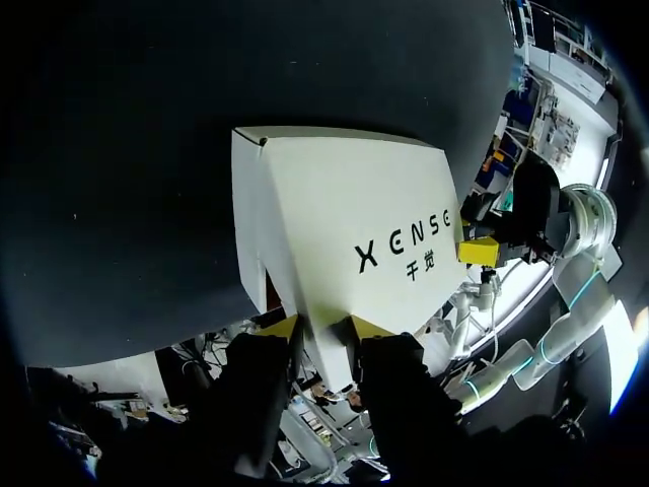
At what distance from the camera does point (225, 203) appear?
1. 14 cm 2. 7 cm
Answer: 1
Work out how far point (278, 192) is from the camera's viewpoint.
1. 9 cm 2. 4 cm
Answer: 1
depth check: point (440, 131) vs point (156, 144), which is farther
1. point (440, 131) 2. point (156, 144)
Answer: 1
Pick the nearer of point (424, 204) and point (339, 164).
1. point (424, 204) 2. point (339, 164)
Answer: 2
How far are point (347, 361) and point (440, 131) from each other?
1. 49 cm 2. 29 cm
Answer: 2
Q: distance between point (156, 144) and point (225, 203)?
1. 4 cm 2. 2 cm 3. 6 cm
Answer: 3
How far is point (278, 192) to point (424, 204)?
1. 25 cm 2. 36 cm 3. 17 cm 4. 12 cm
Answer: 4
